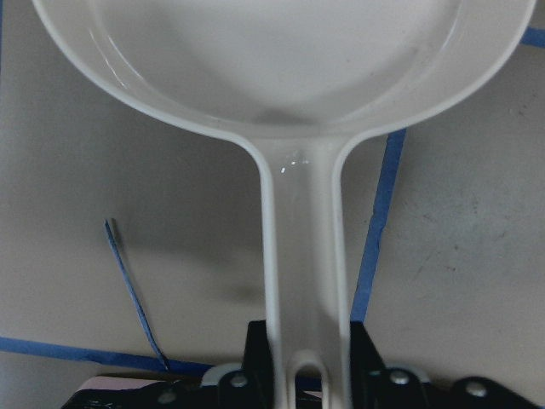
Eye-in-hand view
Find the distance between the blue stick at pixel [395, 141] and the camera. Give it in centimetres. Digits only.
24.1

